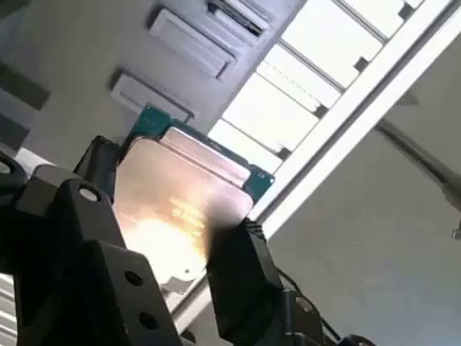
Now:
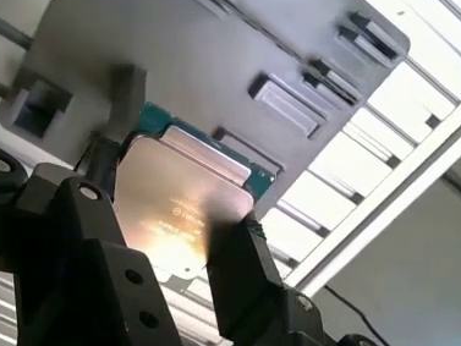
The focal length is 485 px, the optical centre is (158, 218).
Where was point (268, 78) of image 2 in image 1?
[164, 7]
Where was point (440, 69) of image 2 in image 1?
[363, 1]
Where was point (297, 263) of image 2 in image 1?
hidden
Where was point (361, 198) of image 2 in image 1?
[288, 153]
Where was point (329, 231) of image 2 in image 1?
hidden
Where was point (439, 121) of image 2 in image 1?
[367, 63]
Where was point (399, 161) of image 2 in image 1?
[326, 110]
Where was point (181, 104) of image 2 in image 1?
[74, 41]
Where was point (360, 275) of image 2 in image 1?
[344, 268]
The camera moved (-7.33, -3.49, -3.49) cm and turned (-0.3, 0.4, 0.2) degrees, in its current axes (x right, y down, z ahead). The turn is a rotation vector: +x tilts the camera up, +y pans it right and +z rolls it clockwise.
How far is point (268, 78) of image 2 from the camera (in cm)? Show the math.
Same point in image 1: (164, 7)
Lens distortion: small
With the camera's turn undone = (164, 7) rotated by (0.3, -0.4, -0.2) degrees = (160, 4)
Parallax in x = 160 - 268 = -108 px
Pixels from centre = 160 - 158 = 2 px
Depth = (focal length * move right - pixels from centre * move ahead) / parallax = (485 * (-7.33) - 2 * (-3.49)) / (-108) = (-3555.05 - (-6.98)) / (-108) = -3548.07 / (-108) = 32.9 cm
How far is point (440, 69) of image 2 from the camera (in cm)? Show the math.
Same point in image 1: (363, 1)
Lens distortion: small
With the camera's turn undone = (363, 1) rotated by (0.3, -0.4, -0.2) degrees = (359, -2)
Parallax in x = 359 - 440 = -81 px
Pixels from centre = 359 - 158 = 201 px
Depth = (focal length * move right - pixels from centre * move ahead) / parallax = (485 * (-7.33) - 201 * (-3.49)) / (-81) = (-3555.05 - (-701.49)) / (-81) = -2853.56 / (-81) = 35.2 cm
